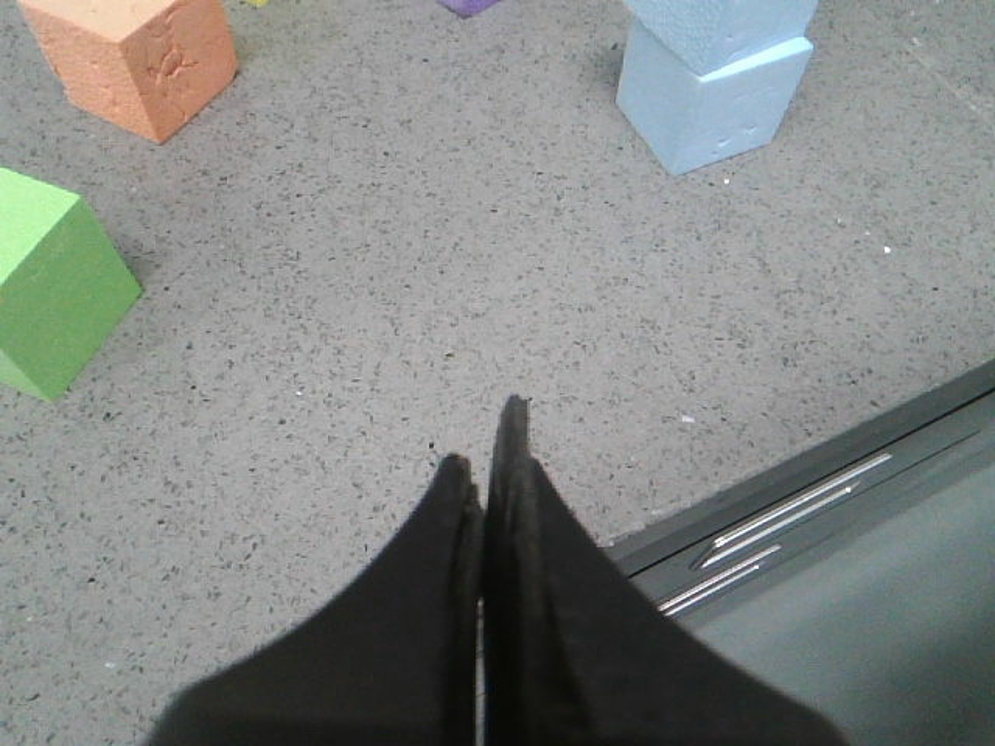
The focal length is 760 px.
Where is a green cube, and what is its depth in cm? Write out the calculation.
Pixel: (50, 280)
Edge pixels: (70, 191), (70, 384)
Size in the image = 384 - 191 = 193 px
Real size ≈ 7.9 cm
Depth = focal length * real size / size in the image = 760 * 7.9 / 193 = 31.1 cm
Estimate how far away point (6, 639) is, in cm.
26.2
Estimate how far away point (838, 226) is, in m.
0.367
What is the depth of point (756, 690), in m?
0.064
